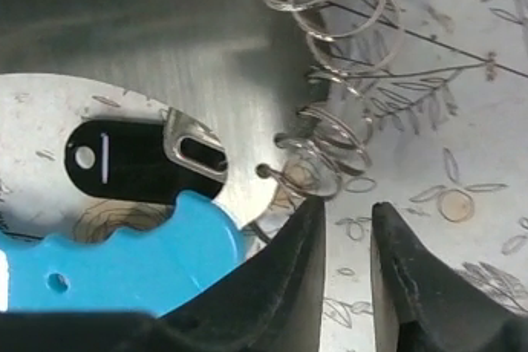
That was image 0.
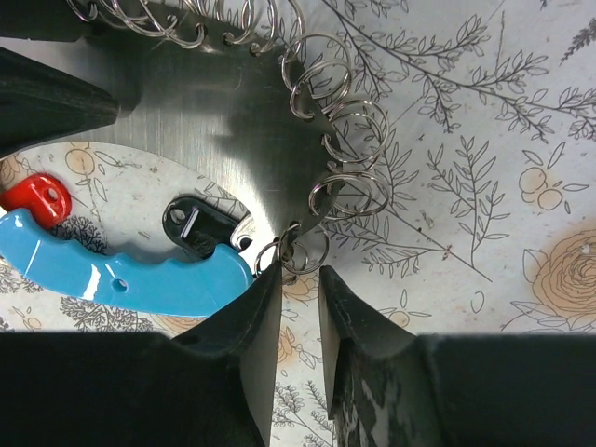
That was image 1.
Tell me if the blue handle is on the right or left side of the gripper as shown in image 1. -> Left
